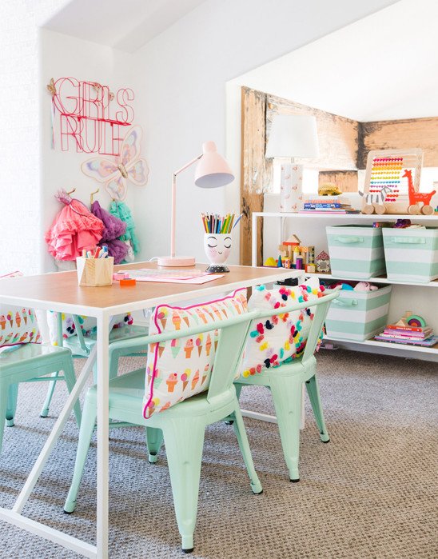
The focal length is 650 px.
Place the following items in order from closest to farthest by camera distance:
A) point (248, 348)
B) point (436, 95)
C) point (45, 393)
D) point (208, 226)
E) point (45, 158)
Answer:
point (248, 348) → point (208, 226) → point (45, 393) → point (45, 158) → point (436, 95)

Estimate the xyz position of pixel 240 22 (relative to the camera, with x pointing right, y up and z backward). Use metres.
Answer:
(0.12, 1.50, -3.80)

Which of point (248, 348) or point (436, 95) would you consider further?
point (436, 95)

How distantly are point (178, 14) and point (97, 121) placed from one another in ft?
2.67

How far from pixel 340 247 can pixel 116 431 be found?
5.58 ft

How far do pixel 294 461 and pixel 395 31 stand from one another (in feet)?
8.81

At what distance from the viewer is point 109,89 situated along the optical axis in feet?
13.5

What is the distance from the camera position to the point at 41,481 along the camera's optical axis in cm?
216

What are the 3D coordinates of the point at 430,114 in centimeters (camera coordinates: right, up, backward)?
(164, 128, -505)

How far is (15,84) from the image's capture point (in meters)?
3.85

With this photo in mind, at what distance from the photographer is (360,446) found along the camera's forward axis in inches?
97.5

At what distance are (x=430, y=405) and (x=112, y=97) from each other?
8.69 ft

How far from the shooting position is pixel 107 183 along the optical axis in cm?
416

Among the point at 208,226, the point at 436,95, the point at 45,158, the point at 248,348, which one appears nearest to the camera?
the point at 248,348

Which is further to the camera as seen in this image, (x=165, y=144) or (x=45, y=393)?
(x=165, y=144)

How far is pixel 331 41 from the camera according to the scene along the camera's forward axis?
3.70 meters

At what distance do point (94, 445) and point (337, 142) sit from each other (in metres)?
3.25

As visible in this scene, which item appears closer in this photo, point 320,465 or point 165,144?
point 320,465

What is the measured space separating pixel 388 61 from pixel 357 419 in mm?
2482

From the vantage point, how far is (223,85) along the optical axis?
12.8ft

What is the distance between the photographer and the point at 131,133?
424cm

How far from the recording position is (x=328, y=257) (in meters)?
3.88

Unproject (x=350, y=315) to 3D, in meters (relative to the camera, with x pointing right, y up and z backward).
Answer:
(0.74, -0.20, -3.63)
